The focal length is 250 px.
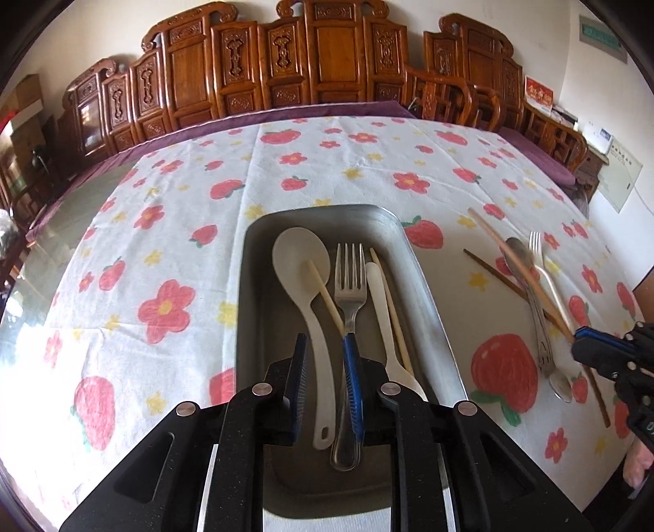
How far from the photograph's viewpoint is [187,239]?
10.33 inches

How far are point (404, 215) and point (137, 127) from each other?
4.657 ft

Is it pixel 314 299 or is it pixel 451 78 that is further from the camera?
pixel 451 78

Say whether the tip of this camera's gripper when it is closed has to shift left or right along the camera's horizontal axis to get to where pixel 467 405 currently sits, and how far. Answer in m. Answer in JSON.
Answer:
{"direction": "right", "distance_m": 0.047}

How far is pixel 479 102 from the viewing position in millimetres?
635

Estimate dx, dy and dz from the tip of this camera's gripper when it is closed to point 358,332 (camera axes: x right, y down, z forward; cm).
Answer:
(2.5, 0.7, 6.0)

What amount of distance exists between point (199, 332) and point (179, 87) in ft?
4.212

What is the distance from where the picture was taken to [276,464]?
0.132 metres

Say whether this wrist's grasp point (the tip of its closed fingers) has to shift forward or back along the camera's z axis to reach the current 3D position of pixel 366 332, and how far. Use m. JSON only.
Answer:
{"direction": "forward", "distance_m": 0.060}

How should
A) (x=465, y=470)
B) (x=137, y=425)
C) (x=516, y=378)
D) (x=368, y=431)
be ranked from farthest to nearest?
1. (x=516, y=378)
2. (x=137, y=425)
3. (x=368, y=431)
4. (x=465, y=470)

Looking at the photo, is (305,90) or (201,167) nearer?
(201,167)

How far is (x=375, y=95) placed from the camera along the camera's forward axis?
0.951m

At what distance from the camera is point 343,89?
36.35 inches

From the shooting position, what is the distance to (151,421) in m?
0.141

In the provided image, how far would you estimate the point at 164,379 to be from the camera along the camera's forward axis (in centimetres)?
16.5

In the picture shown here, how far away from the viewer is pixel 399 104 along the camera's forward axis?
0.921m

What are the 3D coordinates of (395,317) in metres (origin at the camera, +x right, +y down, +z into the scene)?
(0.054, 0.031, 0.192)

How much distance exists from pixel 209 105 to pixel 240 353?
1250 mm

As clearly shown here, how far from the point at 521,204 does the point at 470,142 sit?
0.243 m

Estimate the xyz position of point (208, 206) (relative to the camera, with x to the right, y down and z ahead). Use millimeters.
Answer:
(-158, -96, 299)

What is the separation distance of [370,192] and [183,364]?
0.282m

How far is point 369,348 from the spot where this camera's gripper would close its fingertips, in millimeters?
64

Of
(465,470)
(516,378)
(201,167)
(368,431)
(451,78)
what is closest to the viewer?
(465,470)

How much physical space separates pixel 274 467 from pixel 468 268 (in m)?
0.247

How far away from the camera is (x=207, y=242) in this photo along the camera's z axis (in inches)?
10.12

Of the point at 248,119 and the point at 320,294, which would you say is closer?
the point at 320,294

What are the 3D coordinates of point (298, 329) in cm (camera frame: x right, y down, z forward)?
(-2.2, 4.0, 19.4)
